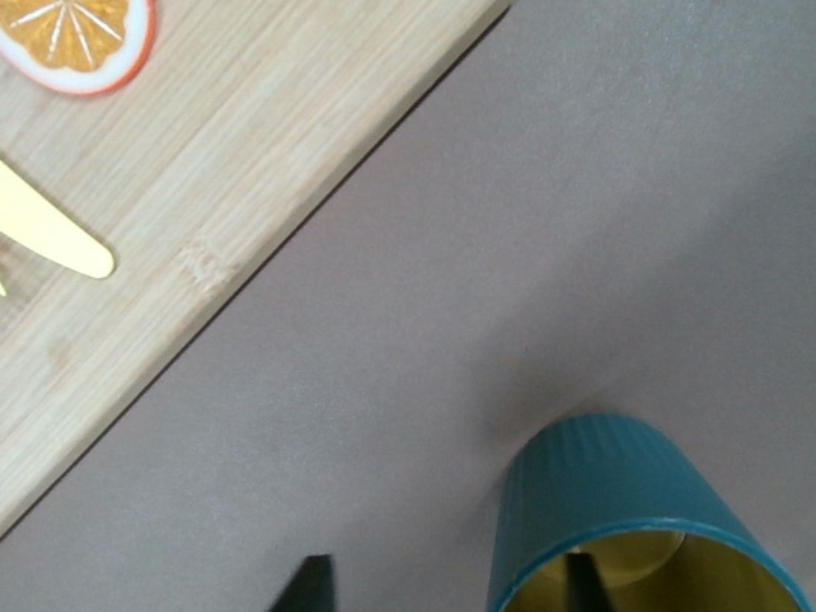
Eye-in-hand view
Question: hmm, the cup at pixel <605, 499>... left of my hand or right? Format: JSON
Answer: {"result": "right"}

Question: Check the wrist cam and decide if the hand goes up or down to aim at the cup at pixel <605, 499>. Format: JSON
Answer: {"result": "up"}

